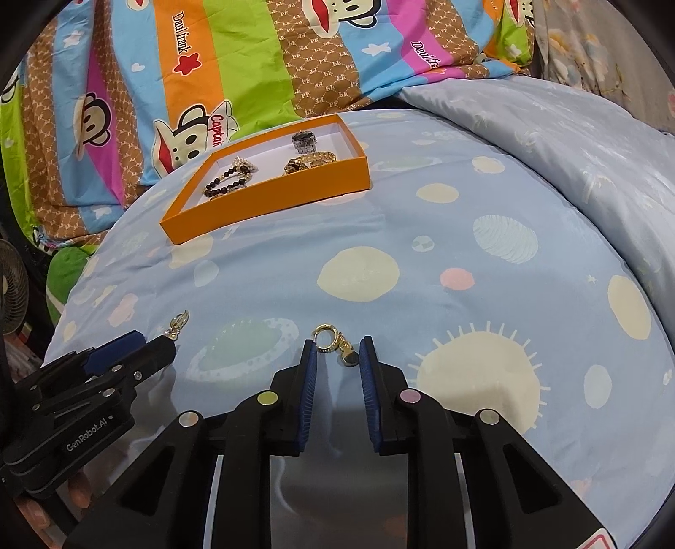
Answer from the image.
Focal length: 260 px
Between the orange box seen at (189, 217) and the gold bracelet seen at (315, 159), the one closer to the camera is the orange box.
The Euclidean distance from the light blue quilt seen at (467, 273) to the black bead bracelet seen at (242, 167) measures 29.8 cm.
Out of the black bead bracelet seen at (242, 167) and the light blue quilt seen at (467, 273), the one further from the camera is the black bead bracelet.
